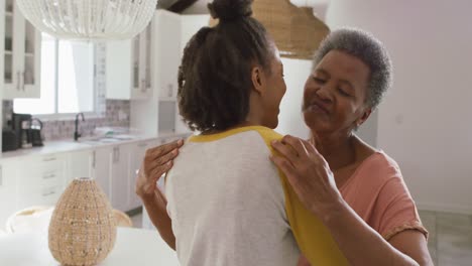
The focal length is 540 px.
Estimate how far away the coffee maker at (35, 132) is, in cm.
510.4
